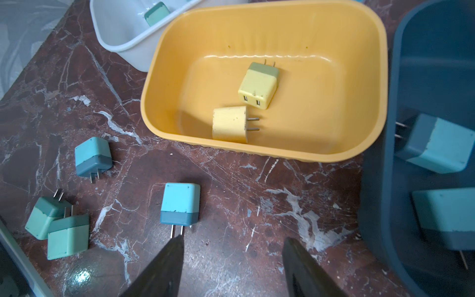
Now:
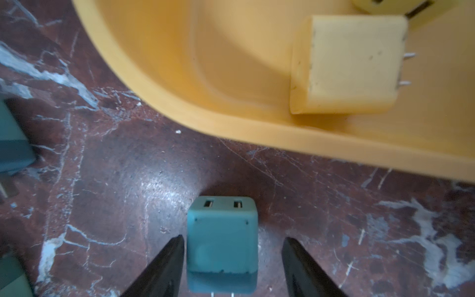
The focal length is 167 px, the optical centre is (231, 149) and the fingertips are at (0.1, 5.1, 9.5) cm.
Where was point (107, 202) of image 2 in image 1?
[135, 187]
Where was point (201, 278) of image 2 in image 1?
[165, 214]
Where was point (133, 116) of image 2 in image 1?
[154, 148]
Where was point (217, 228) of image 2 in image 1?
[175, 190]
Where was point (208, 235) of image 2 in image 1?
[171, 193]
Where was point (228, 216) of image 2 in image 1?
[181, 185]
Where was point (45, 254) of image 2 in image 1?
[101, 215]
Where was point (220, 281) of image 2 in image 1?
[173, 216]
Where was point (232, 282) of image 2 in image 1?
[179, 216]
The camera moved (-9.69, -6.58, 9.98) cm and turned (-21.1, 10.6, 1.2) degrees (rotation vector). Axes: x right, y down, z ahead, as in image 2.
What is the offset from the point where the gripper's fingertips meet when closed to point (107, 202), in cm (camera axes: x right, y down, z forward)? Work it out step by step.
In image 1: (135, 187)
Lens distortion: small
With the camera's turn undone = (135, 187) rotated by (21.1, -10.6, -1.2) degrees = (91, 128)
Disparity in y = 128 - 202 = -74 px
Pixels from centre = 128 - 149 = -21 px
Depth = (focal length × move down - pixels from centre × move ahead) / disparity = (167 × (-6.58) - (-21) × 9.98) / (-74) = (-1098.86 - (-209.58)) / (-74) = -889.28 / (-74) = 12.0 cm
Right of the camera ≈ -9.0 cm
Down from the camera ≈ 3.5 cm
From the fingertips = (right, down, depth) - fingertips = (-9.0, 3.5, 12.0) - (0.1, 5.1, 9.5) = (-9.1, -1.6, 2.5) cm
Between the fingers? no
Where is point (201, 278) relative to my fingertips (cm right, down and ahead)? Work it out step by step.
In image 1: (165, 214)
Lens distortion: small
With the camera's turn undone = (165, 214) rotated by (21.1, -10.6, -1.2) degrees = (133, 154)
Disparity in y = 154 - 278 = -124 px
Pixels from centre = 154 - 149 = 5 px
Depth = (focal length × move down - pixels from centre × move ahead) / disparity = (167 × (-6.58) - 5 × 9.98) / (-124) = (-1098.86 - 49.9) / (-124) = -1148.76 / (-124) = 9.3 cm
Right of the camera ≈ -1.7 cm
Down from the camera ≈ 6.7 cm
From the fingertips = (right, down, depth) - fingertips = (-1.7, 6.7, 9.3) - (0.1, 5.1, 9.5) = (-1.8, 1.6, -0.2) cm
Between the fingers? maybe
